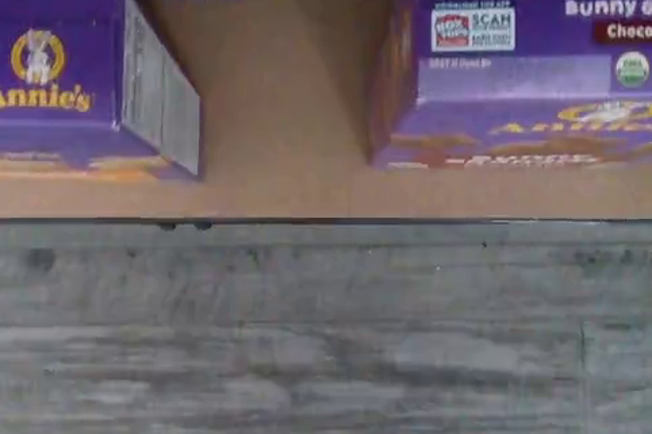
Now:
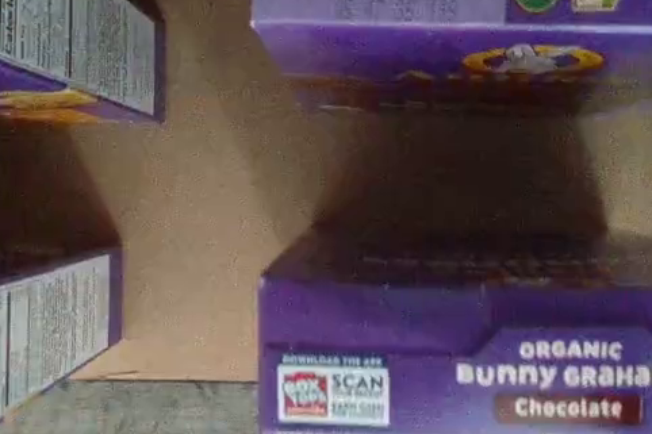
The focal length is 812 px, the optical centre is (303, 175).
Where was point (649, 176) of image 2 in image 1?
hidden
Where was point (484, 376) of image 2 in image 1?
[585, 13]
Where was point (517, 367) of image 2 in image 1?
[608, 5]
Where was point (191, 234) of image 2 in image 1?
[264, 92]
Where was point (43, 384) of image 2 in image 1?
[174, 157]
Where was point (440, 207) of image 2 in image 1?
hidden
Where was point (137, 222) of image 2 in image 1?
[216, 81]
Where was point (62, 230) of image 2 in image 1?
hidden
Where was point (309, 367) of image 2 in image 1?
[454, 13]
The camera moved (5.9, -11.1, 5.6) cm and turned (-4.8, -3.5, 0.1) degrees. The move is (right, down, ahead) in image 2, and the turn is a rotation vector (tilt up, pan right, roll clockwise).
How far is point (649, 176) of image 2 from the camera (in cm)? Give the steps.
Same point in image 1: hidden, so can't triangulate
Estimated depth ≈ 37.2 cm
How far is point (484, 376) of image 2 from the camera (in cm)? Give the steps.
Same point in image 1: (585, 13)
Lens distortion: small
Corrected for the turn = (585, 13) rotated by (4.8, 3.5, -0.1) degrees = (648, -65)
Disparity in y = -65 − 376 = -441 px
Pixels from centre = -65 − 175 = -240 px
Depth = (focal length × move down − pixels from centre × move ahead) ÷ disparity = (812 × (-11.1) − (-240) × 5.6) ÷ (-441) = (-9013.2 − (-1344)) ÷ (-441) = -7669.2 ÷ (-441) = 17.4 cm
